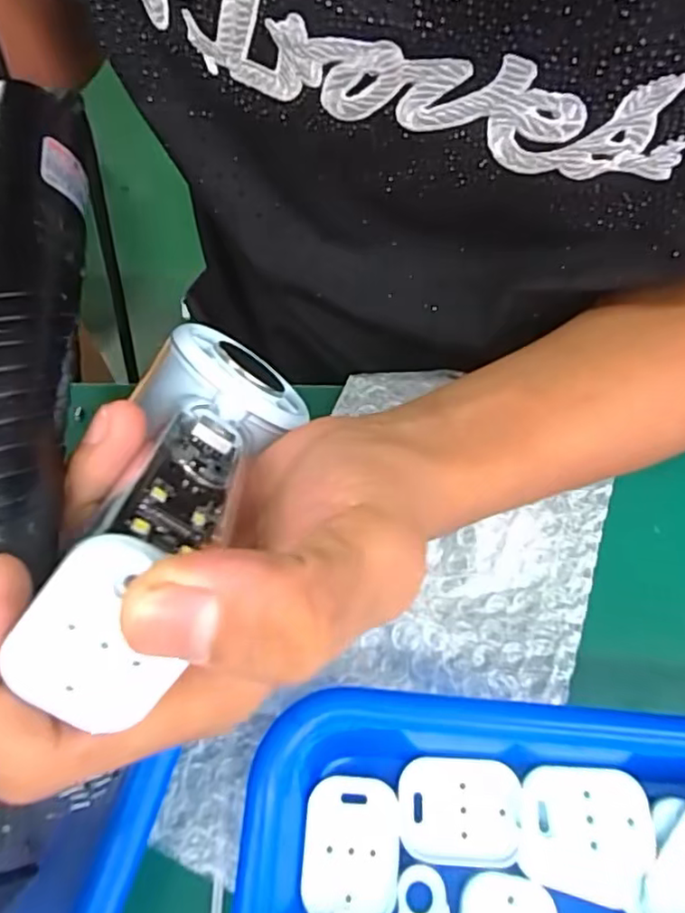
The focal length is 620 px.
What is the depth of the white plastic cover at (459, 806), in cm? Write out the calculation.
Opposite edges: (399, 812), (519, 812)
Actual span ~ 3.9 cm
Apparent span = 519 - 399 = 120 px
Depth = focal length * actual span / apparent span = 620 * 3.9 / 120 = 20.1 cm
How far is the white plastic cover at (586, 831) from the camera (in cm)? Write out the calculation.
Opposite edges: (586, 767), (586, 901)
Actual span ~ 4.2 cm
Apparent span = 901 - 767 = 134 px
Depth = focal length * actual span / apparent span = 620 * 4.2 / 134 = 19.4 cm
